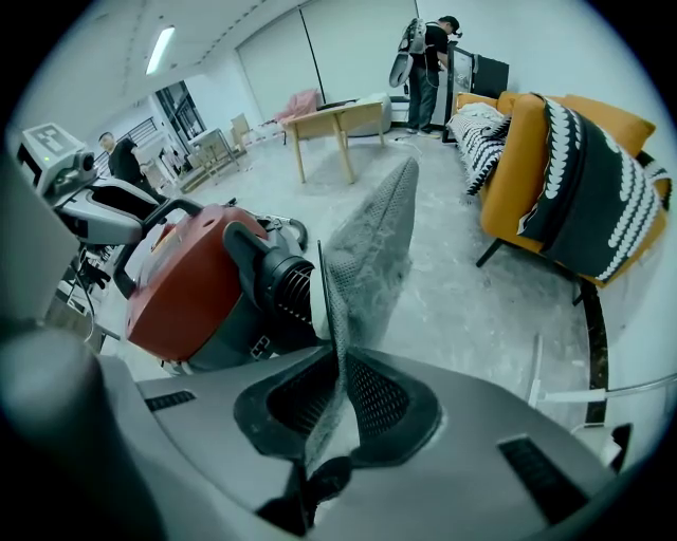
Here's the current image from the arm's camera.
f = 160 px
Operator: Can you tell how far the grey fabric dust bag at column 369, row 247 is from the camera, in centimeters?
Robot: Looks like 11.2 centimeters.
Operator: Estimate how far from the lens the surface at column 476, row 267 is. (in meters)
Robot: 0.488 meters or so.
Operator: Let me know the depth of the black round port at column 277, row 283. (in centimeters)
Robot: Its depth is about 12.0 centimeters.
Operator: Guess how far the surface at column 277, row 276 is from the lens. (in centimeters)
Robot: 12.2 centimeters, roughly.
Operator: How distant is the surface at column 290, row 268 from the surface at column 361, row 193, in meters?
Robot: approx 0.898 meters
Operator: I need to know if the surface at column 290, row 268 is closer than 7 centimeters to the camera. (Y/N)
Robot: N.
